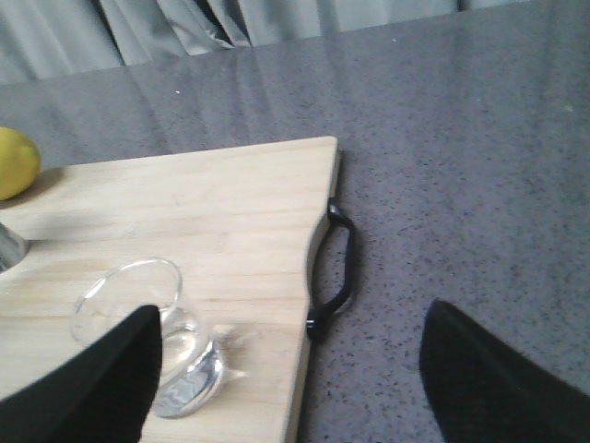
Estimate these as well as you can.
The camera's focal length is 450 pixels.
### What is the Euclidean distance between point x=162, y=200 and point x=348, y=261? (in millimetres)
Best guess: 173 millimetres.

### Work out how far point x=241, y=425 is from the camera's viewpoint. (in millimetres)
About 200 millimetres.

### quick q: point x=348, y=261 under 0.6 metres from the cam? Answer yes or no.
Yes.

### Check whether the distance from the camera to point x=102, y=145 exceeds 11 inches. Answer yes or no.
Yes.

